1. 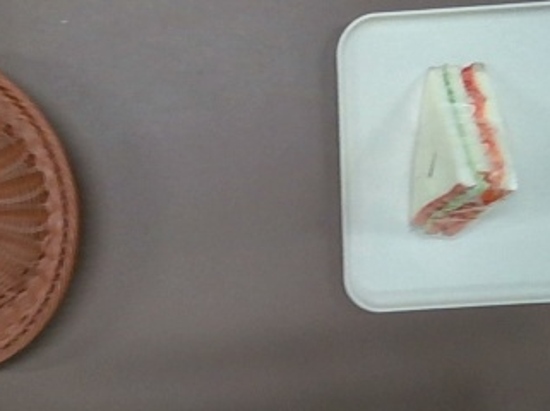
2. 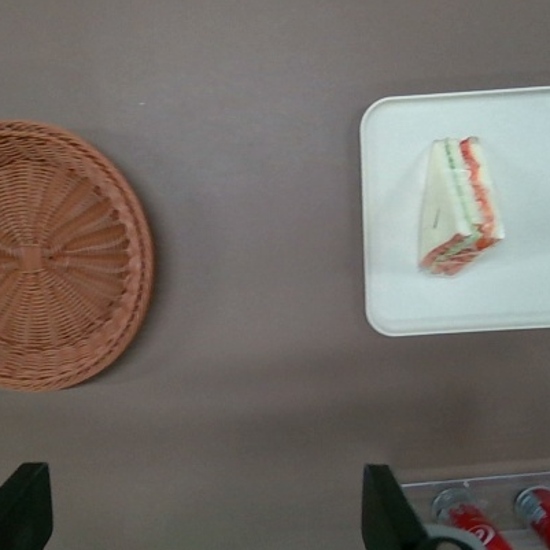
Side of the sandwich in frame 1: right.
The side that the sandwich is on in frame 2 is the right.
